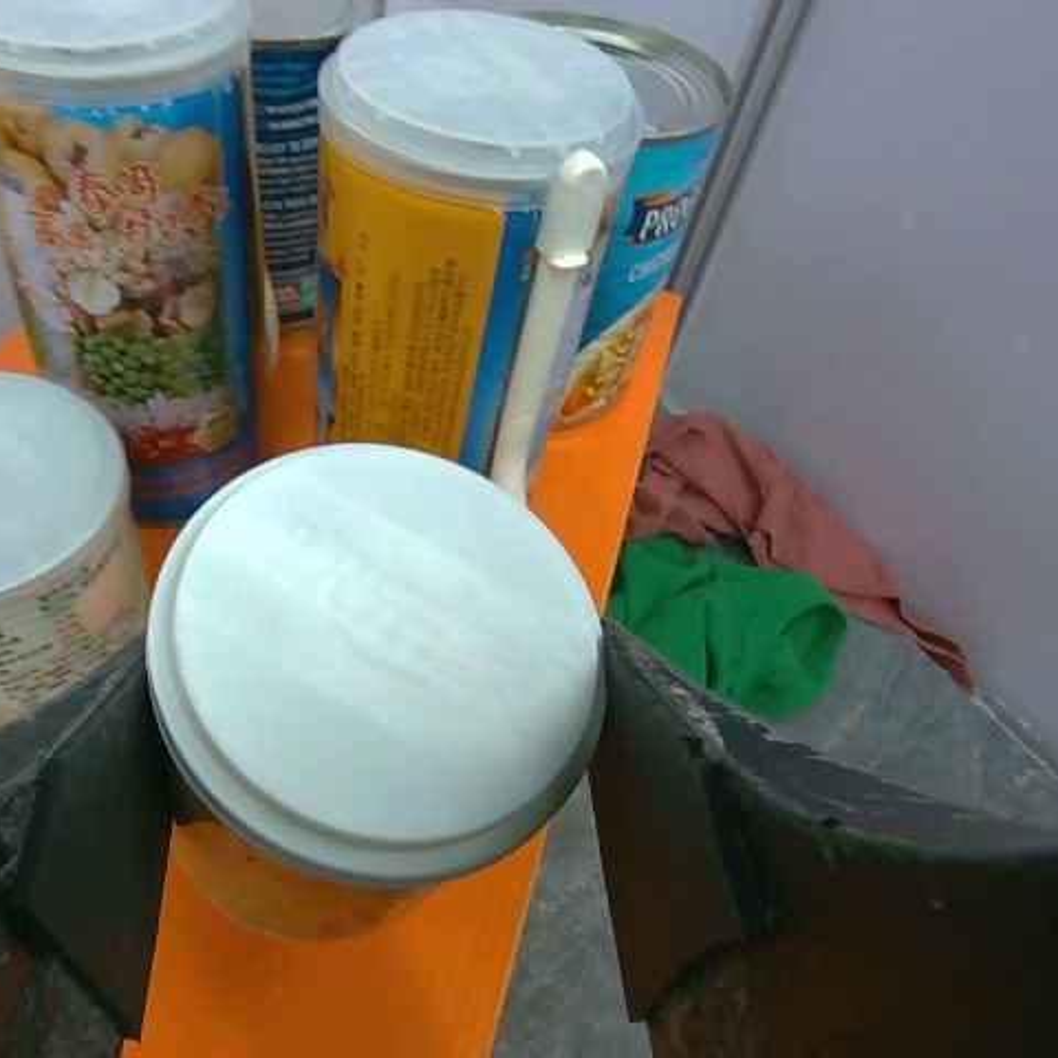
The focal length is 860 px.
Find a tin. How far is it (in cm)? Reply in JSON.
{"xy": [679, 82], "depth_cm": 26.1}
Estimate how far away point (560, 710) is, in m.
0.118
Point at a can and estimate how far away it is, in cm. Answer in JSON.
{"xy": [106, 111], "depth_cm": 17.2}
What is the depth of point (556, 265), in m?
0.165
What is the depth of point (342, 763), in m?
0.107
